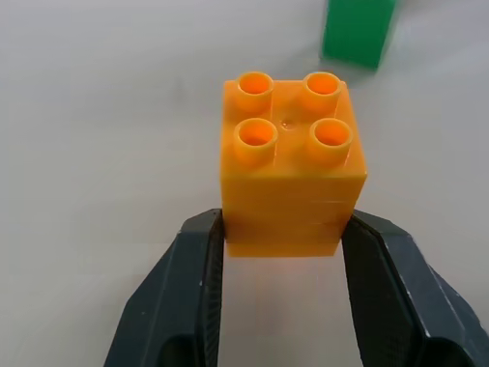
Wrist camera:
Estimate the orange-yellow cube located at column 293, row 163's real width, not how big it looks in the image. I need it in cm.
Approximately 3.2 cm
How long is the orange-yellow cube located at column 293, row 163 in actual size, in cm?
Approximately 4.7 cm
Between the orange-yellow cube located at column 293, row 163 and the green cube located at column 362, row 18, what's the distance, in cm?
Approximately 13.1 cm
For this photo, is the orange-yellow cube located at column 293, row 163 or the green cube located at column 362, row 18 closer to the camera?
The orange-yellow cube
